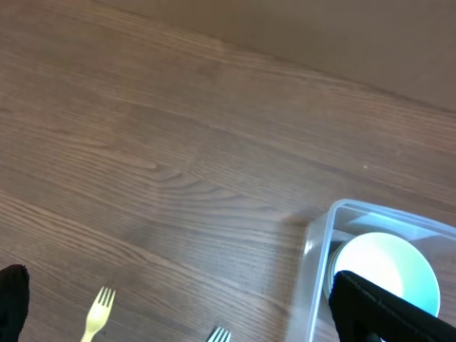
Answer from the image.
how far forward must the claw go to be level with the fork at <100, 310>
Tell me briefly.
Close to 20.8 centimetres.
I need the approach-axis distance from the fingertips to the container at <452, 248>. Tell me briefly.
Around 21.4 centimetres forward.
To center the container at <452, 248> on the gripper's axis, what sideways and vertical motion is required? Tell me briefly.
Move 31.9 centimetres right and 16.8 centimetres down.
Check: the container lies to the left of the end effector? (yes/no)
No.
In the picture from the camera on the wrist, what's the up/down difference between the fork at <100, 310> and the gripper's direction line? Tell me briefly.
The fork at <100, 310> is 26.4 centimetres down.
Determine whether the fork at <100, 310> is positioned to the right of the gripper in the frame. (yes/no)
No.
